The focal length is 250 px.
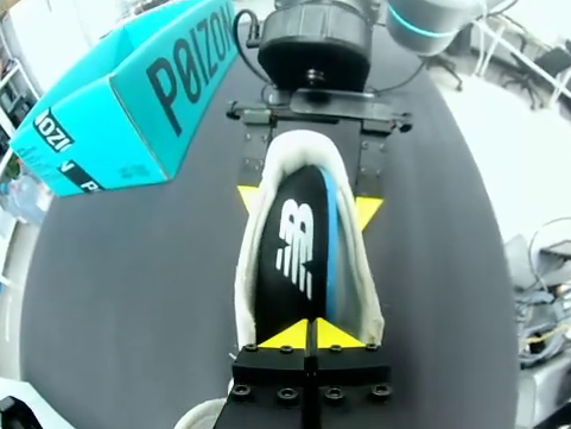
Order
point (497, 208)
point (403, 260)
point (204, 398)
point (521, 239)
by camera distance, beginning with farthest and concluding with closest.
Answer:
point (497, 208)
point (521, 239)
point (403, 260)
point (204, 398)

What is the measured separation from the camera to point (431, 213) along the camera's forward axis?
23.5 centimetres

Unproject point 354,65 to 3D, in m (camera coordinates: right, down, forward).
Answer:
(0.036, -0.084, 0.120)

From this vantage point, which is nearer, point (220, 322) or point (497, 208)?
point (220, 322)

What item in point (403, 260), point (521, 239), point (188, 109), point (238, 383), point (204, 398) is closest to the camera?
point (238, 383)

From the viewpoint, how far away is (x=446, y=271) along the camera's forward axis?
0.662ft

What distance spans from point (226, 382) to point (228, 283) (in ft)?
0.296

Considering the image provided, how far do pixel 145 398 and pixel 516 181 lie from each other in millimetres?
1922

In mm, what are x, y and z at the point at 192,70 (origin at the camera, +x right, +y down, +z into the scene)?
(-135, -201, 295)

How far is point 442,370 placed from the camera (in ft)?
0.514

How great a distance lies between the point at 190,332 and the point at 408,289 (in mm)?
203

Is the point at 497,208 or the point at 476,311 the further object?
the point at 497,208

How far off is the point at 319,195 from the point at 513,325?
0.252m

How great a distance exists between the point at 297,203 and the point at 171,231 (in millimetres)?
183

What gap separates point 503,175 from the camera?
3.700 ft

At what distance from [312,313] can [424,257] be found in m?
0.154

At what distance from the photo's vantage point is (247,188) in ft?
0.638

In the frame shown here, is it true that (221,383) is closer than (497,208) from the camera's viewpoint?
Yes

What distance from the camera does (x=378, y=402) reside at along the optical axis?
0.055 meters

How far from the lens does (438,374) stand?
0.155 metres

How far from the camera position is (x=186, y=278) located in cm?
22.6

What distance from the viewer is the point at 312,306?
117 mm

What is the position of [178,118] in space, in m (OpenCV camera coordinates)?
(-0.139, -0.123, 0.284)
